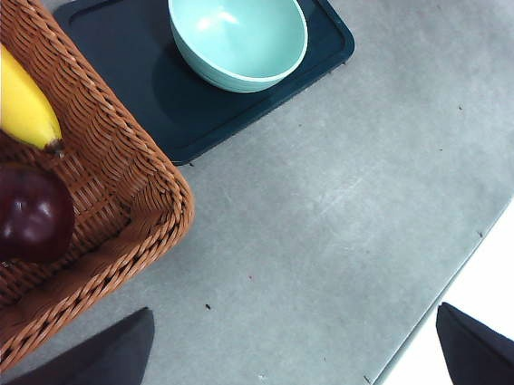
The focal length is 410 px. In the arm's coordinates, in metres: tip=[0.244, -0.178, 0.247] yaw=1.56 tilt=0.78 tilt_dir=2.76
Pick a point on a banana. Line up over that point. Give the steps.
Banana: at (29, 120)
Going straight down, the gripper lands at: (200, 350)
Error right in the image ≈ -0.131 m
Error up in the image ≈ 0.142 m
Image right, in the arm's axes = (cos(yaw), sin(yaw)) = (cos(1.56), sin(1.56)) = (0.011, 1.000)
Image up, in the arm's axes = (-sin(yaw), cos(yaw)) = (-1.000, 0.011)
Move = error right × image right + error up × image up = -0.131 × (0.011, 1.000) + 0.142 × (-1.000, 0.011) = (-0.143, -0.129) m
New position = tip + move = (0.244, -0.178) + (-0.143, -0.129) = (0.101, -0.307) m
Length of the move = √((-0.143)² + (-0.129)²) = 0.193 m
Lined up before the move (within 0.02 m)? 0.193 ≥ 0.02, so no
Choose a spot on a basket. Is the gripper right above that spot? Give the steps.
Basket: at (131, 197)
Going straight down, the gripper lands at: (200, 350)
Error right in the image ≈ -0.064 m
Error up in the image ≈ 0.108 m
Image right, in the arm's axes = (cos(yaw), sin(yaw)) = (cos(1.56), sin(1.56)) = (0.011, 1.000)
Image up, in the arm's axes = (-sin(yaw), cos(yaw)) = (-1.000, 0.011)
Move = error right × image right + error up × image up = -0.064 × (0.011, 1.000) + 0.108 × (-1.000, 0.011) = (-0.109, -0.063) m
New position = tip + move = (0.244, -0.178) + (-0.109, -0.063) = (0.135, -0.241) m
Length of the move = √((-0.109)² + (-0.063)²) = 0.126 m
Lined up (within 0.02 m)? 0.126 ≥ 0.02, so no
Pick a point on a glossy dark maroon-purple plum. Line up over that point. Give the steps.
Glossy dark maroon-purple plum: at (37, 212)
Going straight down, the gripper lands at: (200, 350)
Error right in the image ≈ -0.111 m
Error up in the image ≈ 0.074 m
Image right, in the arm's axes = (cos(yaw), sin(yaw)) = (cos(1.56), sin(1.56)) = (0.011, 1.000)
Image up, in the arm's axes = (-sin(yaw), cos(yaw)) = (-1.000, 0.011)
Move = error right × image right + error up × image up = -0.111 × (0.011, 1.000) + 0.074 × (-1.000, 0.011) = (-0.075, -0.110) m
New position = tip + move = (0.244, -0.178) + (-0.075, -0.110) = (0.169, -0.288) m
Length of the move = √((-0.075)² + (-0.110)²) = 0.133 m
Lined up before the move (within 0.02 m)? 0.133 ≥ 0.02, so no
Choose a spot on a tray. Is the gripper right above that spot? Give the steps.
Tray: at (123, 36)
Going straight down, the gripper lands at: (200, 350)
Error right in the image ≈ -0.090 m
Error up in the image ≈ 0.261 m
Image right, in the arm's axes = (cos(yaw), sin(yaw)) = (cos(1.56), sin(1.56)) = (0.011, 1.000)
Image up, in the arm's axes = (-sin(yaw), cos(yaw)) = (-1.000, 0.011)
Move = error right × image right + error up × image up = -0.090 × (0.011, 1.000) + 0.261 × (-1.000, 0.011) = (-0.262, -0.087) m
New position = tip + move = (0.244, -0.178) + (-0.262, -0.087) = (-0.018, -0.265) m
Length of the move = √((-0.262)² + (-0.087)²) = 0.276 m
Lined up (within 0.02 m)? 0.276 ≥ 0.02, so no
